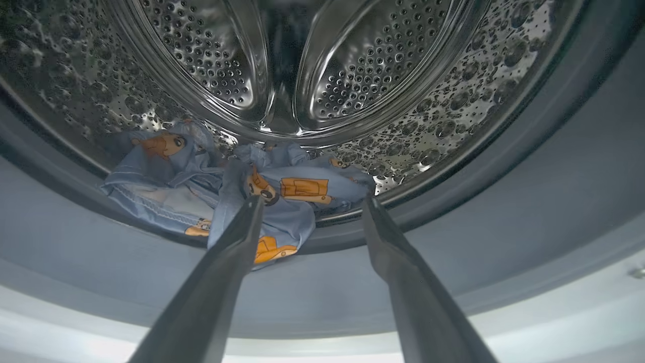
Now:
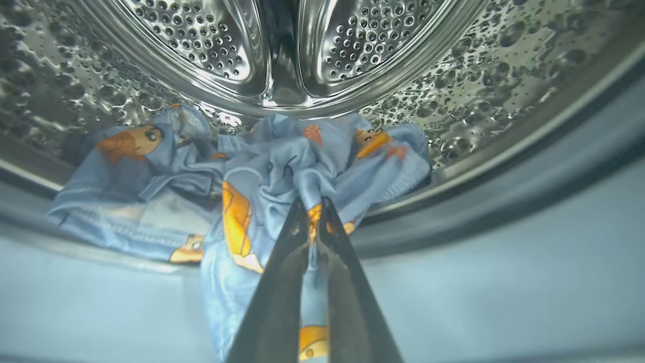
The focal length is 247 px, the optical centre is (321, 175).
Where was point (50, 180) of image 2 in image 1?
[94, 164]
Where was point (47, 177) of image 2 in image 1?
[92, 162]
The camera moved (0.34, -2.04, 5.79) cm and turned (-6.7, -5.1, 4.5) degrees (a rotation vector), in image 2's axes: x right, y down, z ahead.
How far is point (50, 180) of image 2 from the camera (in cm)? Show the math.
Same point in image 1: (94, 164)
Lens distortion: too large to triangulate
Depth ≈ 13.9 cm
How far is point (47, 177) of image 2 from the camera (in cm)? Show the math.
Same point in image 1: (92, 162)
Lens distortion: too large to triangulate
Depth ≈ 13.9 cm
